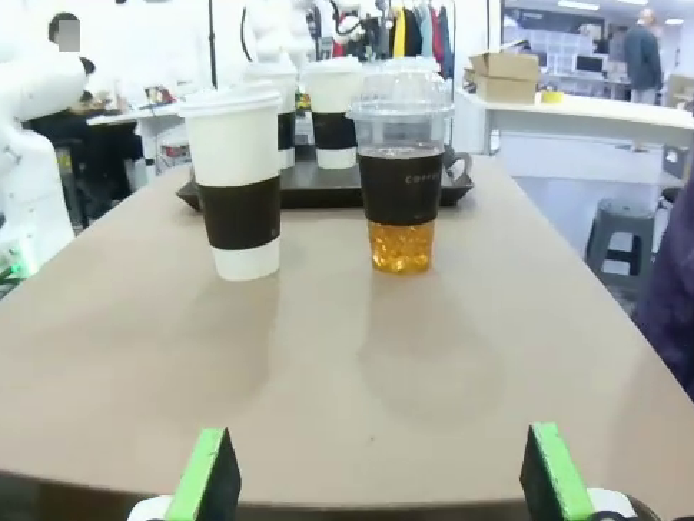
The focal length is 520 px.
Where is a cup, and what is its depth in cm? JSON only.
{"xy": [232, 123], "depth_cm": 38.4}
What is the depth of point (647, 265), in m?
2.209
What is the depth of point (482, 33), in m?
4.493
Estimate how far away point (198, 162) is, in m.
0.408
